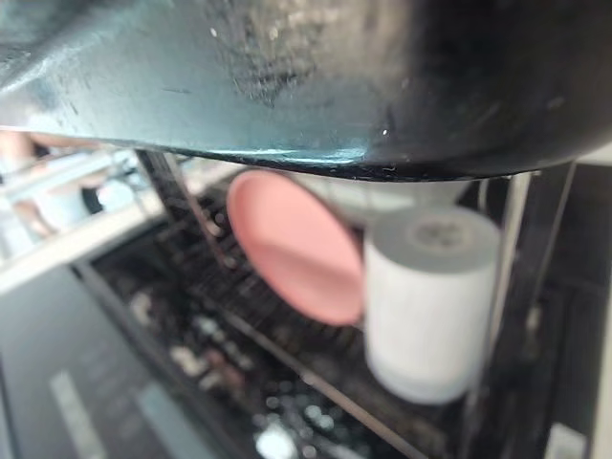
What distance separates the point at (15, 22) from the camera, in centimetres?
Its depth is about 7.1 centimetres.

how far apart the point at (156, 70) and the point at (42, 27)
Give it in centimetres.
About 3.2 centimetres.

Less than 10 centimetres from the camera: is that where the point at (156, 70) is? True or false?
True

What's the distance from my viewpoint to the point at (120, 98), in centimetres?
I'd say 8.5 centimetres.

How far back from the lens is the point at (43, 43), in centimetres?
Its depth is about 7.5 centimetres.

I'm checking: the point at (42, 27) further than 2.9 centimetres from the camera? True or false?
True

